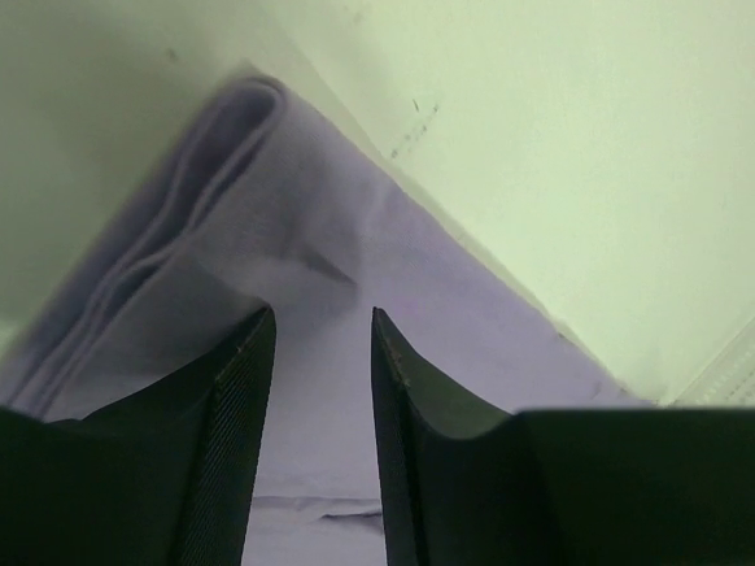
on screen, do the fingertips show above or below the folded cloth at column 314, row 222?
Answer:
Below.
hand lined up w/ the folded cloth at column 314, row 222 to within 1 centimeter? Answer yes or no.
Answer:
No.
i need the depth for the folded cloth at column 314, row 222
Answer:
14.4 centimeters.
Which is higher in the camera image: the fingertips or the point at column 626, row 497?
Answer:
The fingertips.
